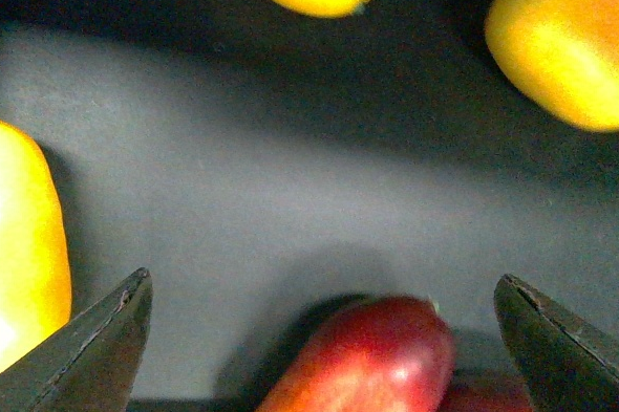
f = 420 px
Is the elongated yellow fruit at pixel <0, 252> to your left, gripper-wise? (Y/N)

Y

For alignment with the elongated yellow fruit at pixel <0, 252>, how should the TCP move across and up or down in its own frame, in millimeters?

left: 108 / down: 20

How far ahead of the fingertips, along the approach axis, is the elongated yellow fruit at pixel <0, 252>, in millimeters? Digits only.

38

